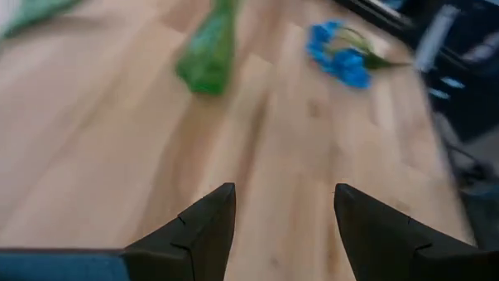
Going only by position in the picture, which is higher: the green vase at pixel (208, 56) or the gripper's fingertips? the green vase at pixel (208, 56)
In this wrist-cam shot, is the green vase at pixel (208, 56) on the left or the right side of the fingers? left
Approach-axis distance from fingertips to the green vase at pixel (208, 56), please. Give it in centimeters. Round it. 19
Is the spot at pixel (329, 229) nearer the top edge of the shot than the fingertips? no
